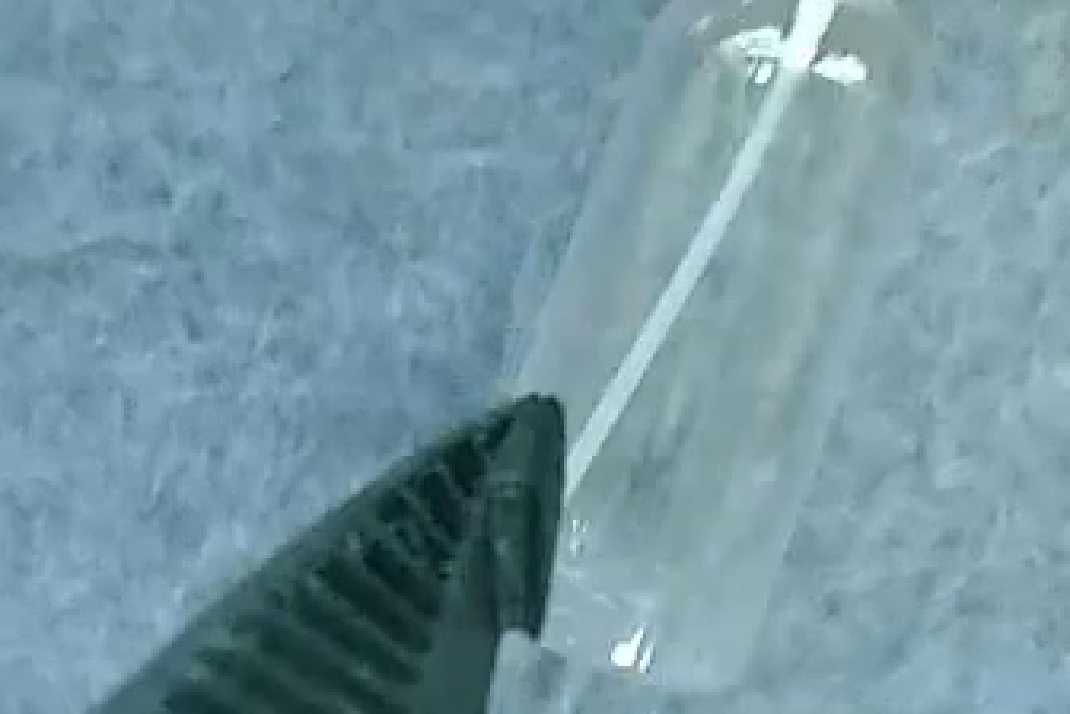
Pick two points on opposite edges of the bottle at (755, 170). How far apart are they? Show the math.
Physical size ≈ 4.3 cm
Edge pixels: (618, 123), (886, 215)
Size in the image = √((886 − 618)² + (215 − 123)²) = 283 px
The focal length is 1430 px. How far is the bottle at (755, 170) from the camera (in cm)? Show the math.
Distance = focal length × physical size / size in the image = 1430 × 4.3 / 283 = 21.7 cm
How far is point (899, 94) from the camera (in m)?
0.216
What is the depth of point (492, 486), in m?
0.111
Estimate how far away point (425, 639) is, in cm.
9.7
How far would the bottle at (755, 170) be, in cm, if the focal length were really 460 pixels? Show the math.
Distance = focal length × physical size / size in the image = 460 × 4.3 / 283 = 7.0 cm
